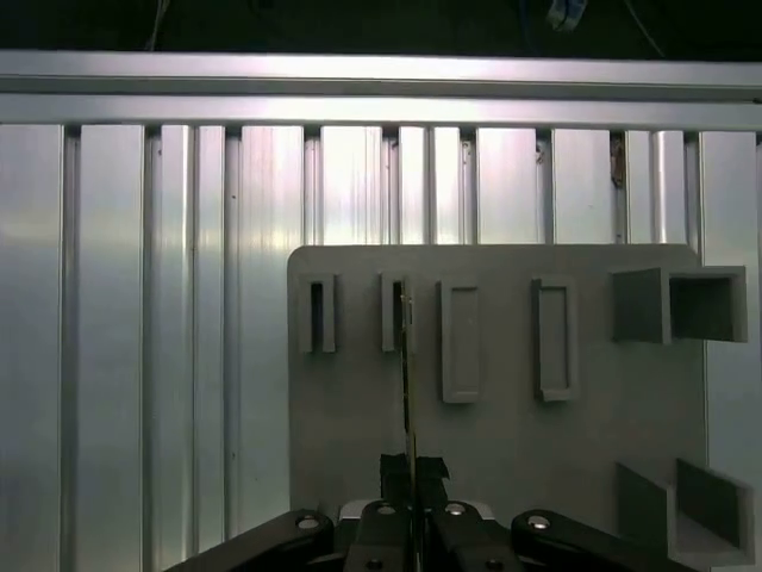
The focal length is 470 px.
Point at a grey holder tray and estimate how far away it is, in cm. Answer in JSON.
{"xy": [549, 398], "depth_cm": 22.0}
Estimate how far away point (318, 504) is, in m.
0.224
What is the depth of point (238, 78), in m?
0.235
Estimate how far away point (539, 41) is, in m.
1.074
